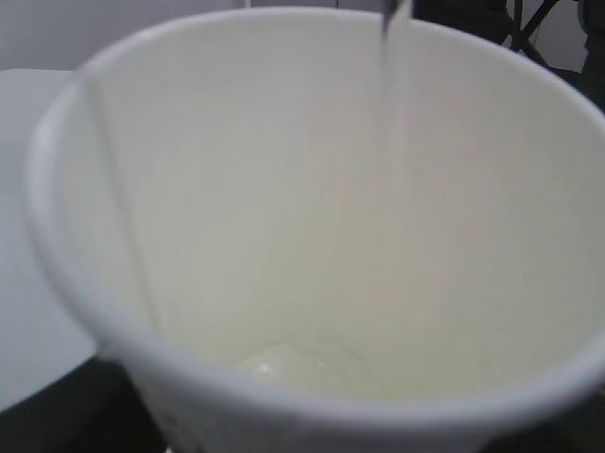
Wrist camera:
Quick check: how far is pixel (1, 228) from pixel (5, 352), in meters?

Straight line: 0.119 meters.

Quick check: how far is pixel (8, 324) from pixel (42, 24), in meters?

Straight line: 0.503 meters.

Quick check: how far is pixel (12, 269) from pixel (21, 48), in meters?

Straight line: 0.451 meters.

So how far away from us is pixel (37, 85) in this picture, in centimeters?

Around 55.7 centimeters.

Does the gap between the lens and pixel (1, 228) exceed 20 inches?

No

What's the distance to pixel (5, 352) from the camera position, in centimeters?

Roughly 24.6 centimeters from the viewpoint.

